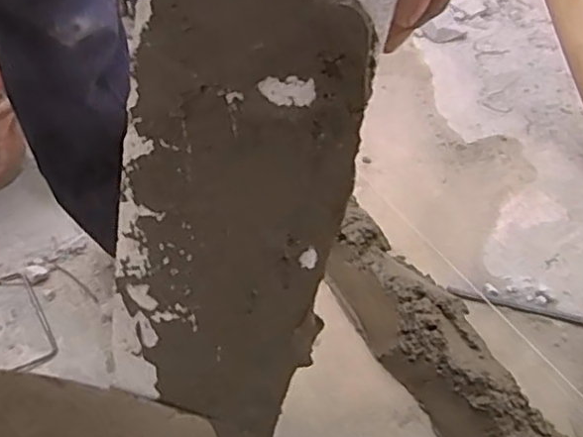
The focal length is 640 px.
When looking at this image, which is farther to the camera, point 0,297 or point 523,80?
point 523,80

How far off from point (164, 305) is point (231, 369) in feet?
0.13

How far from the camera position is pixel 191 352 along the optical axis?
0.865ft

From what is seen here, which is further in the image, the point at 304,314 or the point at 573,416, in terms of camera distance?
the point at 573,416

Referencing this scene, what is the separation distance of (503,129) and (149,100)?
3.223 ft

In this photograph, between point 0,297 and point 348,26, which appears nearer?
point 348,26

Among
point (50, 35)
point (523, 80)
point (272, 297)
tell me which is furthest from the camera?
point (523, 80)

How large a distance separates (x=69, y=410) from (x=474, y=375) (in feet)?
1.66

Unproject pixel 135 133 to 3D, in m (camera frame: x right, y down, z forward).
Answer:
(-0.051, -0.028, 0.214)

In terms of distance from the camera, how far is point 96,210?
0.72 meters

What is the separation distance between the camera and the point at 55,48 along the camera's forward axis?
0.59m

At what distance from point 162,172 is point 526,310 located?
0.71 metres

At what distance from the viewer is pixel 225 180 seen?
0.22 m

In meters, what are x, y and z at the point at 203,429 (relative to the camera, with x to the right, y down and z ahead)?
(-0.038, 0.092, 0.283)

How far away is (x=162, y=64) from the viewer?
0.20 metres

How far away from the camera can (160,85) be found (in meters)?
0.20

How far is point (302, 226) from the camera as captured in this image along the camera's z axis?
0.725ft

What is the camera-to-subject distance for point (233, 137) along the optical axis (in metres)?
0.21

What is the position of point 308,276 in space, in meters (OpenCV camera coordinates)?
(0.006, 0.021, 0.233)

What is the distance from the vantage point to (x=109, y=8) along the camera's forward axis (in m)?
0.59

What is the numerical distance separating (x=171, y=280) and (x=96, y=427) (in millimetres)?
83

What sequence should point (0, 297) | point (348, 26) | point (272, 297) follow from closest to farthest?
point (348, 26) < point (272, 297) < point (0, 297)

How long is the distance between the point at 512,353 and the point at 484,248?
0.18m
